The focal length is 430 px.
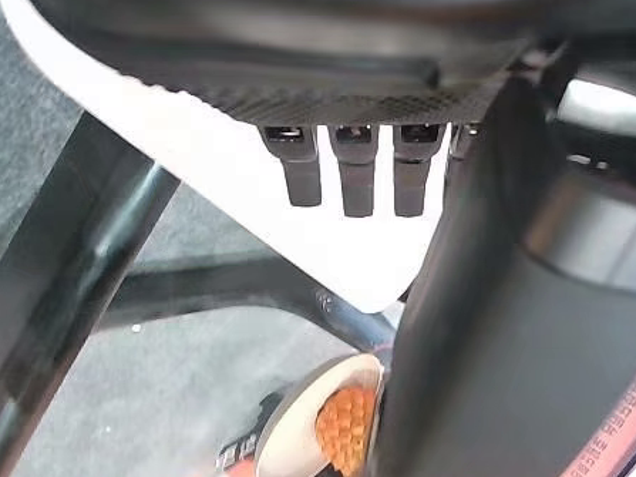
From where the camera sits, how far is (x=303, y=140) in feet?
0.428

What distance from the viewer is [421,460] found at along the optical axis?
0.074m

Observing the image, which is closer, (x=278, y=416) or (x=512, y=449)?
(x=512, y=449)

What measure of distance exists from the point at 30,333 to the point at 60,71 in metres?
0.166

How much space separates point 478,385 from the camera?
60mm

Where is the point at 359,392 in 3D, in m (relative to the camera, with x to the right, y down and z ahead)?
(0.052, 0.189, 0.525)

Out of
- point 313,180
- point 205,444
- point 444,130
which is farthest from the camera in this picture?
point 205,444

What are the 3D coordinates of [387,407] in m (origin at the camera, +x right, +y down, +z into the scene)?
(0.014, 0.033, 0.083)

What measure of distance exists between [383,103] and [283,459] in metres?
0.525

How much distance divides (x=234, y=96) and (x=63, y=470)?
0.364m

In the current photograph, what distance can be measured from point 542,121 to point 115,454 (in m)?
0.408

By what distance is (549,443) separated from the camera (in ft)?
0.204

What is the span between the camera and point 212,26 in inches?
2.13

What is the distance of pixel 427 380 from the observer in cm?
6.8

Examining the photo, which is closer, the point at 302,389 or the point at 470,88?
the point at 470,88

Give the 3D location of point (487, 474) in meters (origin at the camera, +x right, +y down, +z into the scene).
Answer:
(0.028, 0.040, 0.069)

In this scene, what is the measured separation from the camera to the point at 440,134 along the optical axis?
120 mm

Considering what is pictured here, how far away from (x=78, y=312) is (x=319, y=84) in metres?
0.261

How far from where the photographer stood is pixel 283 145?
0.428ft

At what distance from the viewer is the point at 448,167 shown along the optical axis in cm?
14.5

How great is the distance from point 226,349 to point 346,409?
0.189m

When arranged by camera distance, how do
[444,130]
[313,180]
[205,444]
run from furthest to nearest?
[205,444] > [313,180] > [444,130]

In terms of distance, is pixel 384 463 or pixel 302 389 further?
pixel 302 389
